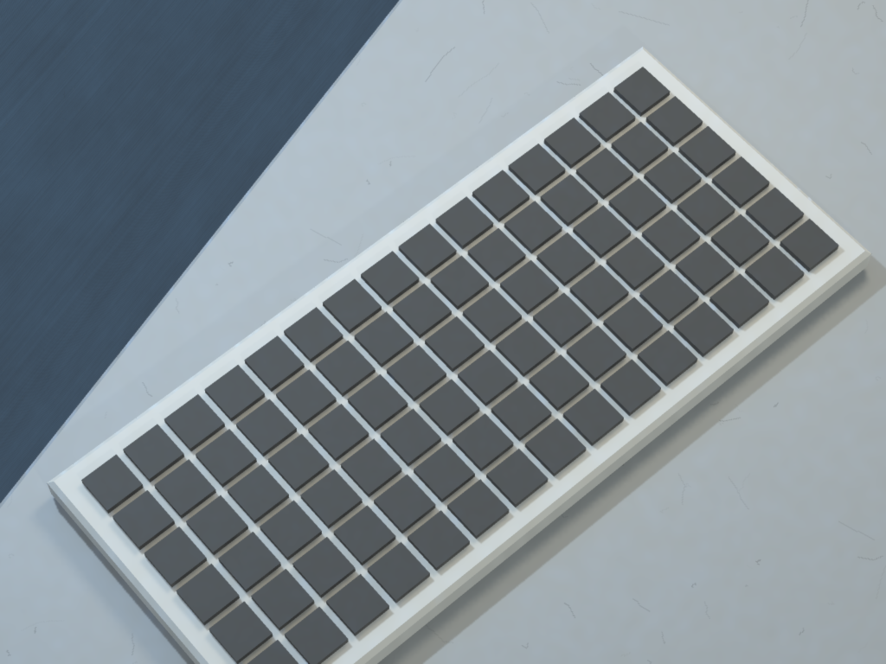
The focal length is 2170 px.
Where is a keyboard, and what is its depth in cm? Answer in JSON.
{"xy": [459, 380], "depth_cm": 81.9}
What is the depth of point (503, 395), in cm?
81.6
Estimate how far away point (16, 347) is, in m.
1.396
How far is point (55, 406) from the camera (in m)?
1.498
